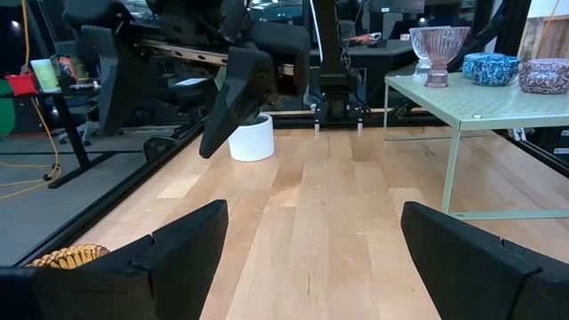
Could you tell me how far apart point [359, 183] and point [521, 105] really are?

It's about 0.239 m.

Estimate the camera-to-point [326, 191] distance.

The camera is 0.464 m from point [326, 191].

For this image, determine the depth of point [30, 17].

Roughly 2.522 m from the viewpoint.

